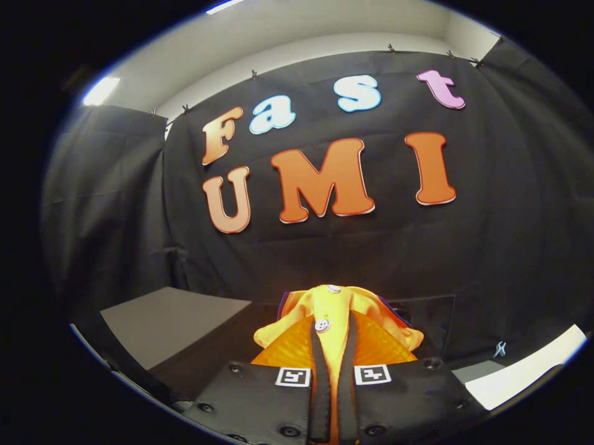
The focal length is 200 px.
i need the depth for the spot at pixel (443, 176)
22.2 in
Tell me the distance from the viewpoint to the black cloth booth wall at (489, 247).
20.1 in
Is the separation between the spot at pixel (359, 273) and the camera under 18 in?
no
